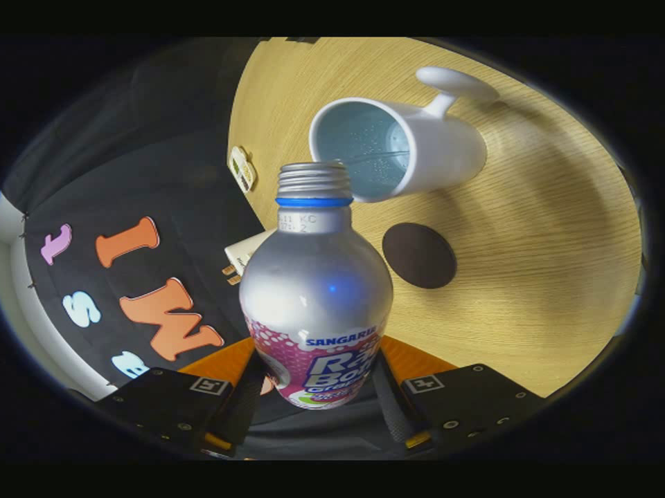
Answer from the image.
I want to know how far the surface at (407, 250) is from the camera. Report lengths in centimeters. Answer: ~21.1 centimeters
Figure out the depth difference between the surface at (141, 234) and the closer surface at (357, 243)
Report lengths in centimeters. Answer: ~38.3 centimeters
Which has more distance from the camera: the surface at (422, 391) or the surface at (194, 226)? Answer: the surface at (194, 226)
